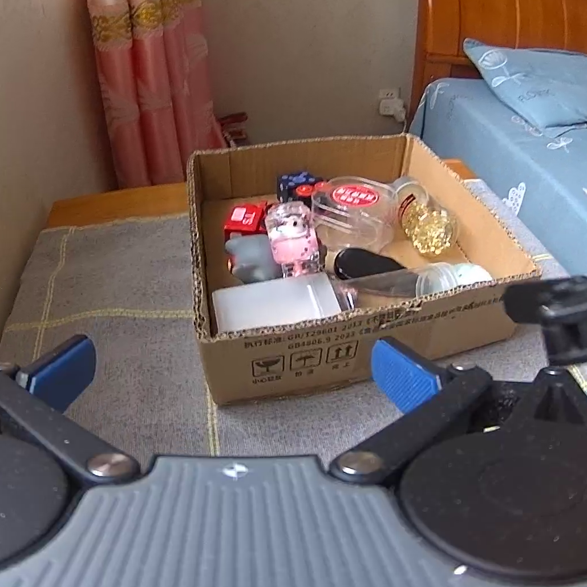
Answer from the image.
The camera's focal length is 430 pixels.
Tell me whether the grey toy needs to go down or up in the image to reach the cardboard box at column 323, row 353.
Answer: Down.
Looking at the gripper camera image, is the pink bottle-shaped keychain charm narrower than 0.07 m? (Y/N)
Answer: Y.
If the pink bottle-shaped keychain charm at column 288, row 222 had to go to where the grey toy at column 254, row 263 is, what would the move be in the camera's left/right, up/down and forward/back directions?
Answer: Left by 0.024 m, then down by 0.030 m, then forward by 0.010 m.
